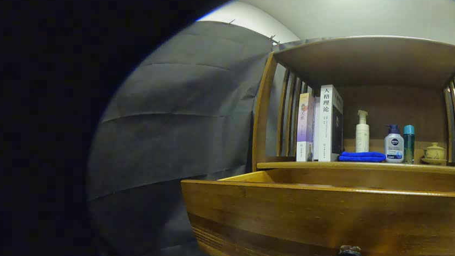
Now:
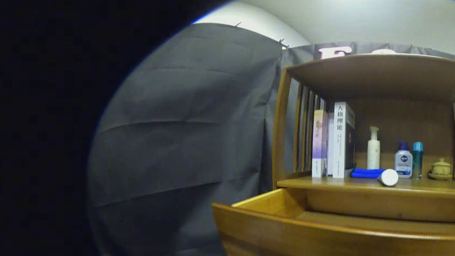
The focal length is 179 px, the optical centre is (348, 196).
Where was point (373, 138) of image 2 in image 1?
[362, 122]
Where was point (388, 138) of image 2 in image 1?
[378, 125]
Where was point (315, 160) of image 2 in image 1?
[300, 143]
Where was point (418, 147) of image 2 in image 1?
[410, 131]
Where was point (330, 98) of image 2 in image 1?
[317, 86]
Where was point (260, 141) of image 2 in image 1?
[247, 133]
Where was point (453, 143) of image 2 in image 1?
[445, 129]
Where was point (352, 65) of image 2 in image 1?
[337, 49]
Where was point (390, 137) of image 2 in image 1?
[380, 124]
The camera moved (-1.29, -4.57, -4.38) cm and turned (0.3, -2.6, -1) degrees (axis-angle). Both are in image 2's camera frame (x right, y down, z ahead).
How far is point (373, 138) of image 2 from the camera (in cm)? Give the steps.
Same point in image 1: (362, 122)
Lens distortion: too large to triangulate
Depth by eye ≈ 59.4 cm
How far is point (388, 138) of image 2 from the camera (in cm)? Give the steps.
Same point in image 1: (378, 125)
Lens distortion: too large to triangulate
Depth by eye ≈ 66.5 cm
